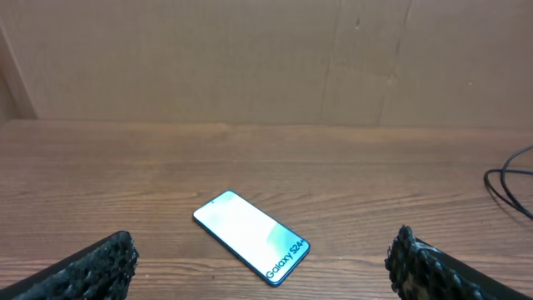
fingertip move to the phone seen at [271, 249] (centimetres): 0.5 to the right, then 18.5 down, then 17.6 forward
